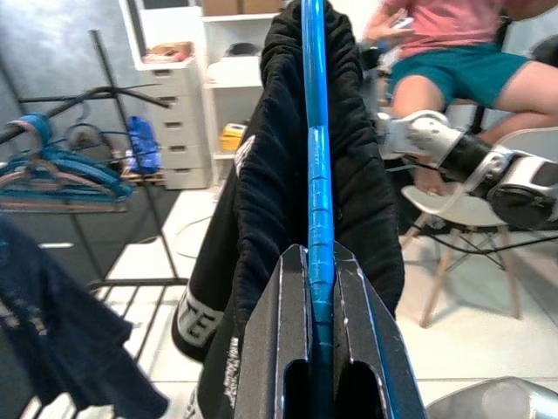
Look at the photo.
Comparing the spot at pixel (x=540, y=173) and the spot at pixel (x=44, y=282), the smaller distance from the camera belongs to the spot at pixel (x=540, y=173).
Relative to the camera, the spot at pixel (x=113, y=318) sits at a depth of 63.3cm.
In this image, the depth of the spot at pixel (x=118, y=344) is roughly 65.2cm.
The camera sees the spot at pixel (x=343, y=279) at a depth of 8.1cm.
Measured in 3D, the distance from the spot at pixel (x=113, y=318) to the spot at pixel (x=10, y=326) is 19.2cm.
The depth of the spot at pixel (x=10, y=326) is 63.7cm.
